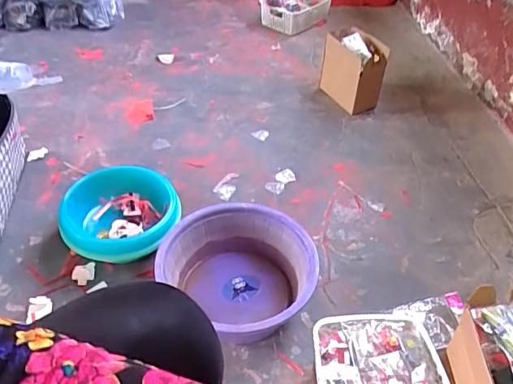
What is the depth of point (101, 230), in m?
0.930
